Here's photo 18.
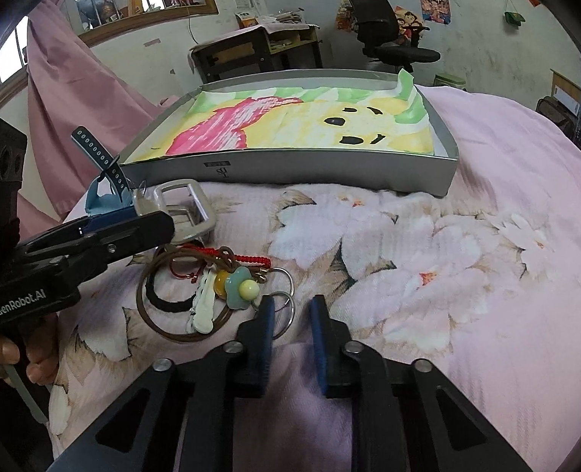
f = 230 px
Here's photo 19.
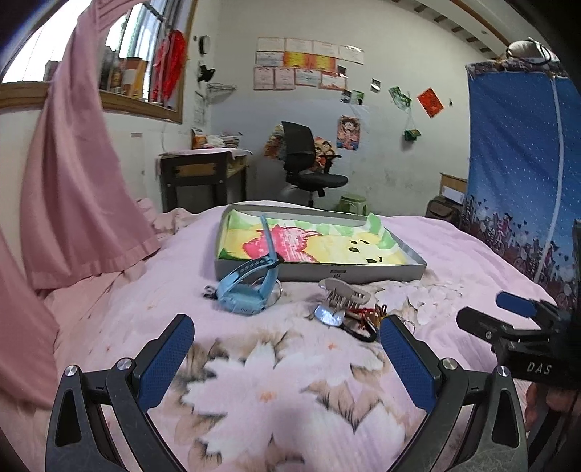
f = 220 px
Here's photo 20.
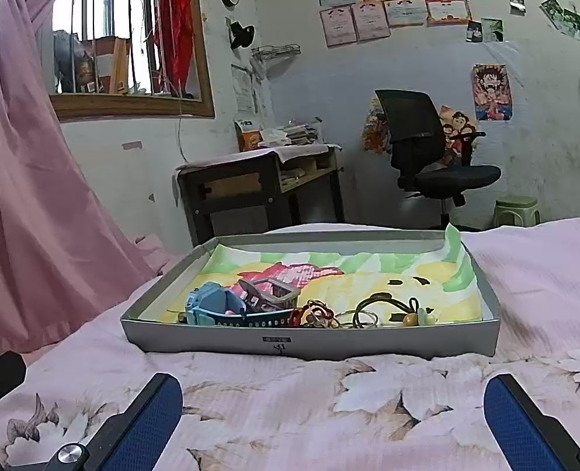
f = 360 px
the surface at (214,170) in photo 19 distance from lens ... 105.2 cm
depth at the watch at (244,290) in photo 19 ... 25.0 cm
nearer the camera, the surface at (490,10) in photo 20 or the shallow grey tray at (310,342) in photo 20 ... The shallow grey tray at (310,342) in photo 20
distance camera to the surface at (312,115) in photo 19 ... 194.0 cm
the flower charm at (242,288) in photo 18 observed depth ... 12.0 cm
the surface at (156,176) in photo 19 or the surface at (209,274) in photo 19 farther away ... The surface at (156,176) in photo 19
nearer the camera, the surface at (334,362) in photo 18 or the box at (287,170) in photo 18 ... The surface at (334,362) in photo 18
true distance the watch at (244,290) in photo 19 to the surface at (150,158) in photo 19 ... 102.9 cm
